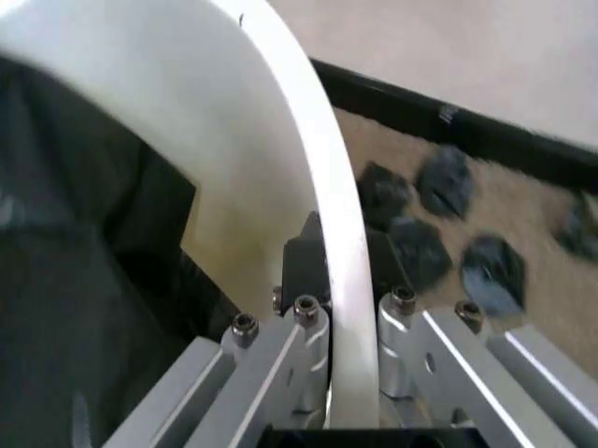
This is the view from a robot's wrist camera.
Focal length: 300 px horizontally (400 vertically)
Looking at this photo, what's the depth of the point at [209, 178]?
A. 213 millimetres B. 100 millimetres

A

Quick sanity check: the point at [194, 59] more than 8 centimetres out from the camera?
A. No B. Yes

B

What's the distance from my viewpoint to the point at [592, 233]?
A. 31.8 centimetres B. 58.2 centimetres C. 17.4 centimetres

A

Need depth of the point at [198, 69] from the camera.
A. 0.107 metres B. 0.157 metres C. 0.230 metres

B

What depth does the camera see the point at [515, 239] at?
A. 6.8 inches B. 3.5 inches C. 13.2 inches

C

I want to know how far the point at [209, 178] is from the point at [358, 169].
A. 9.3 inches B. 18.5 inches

A

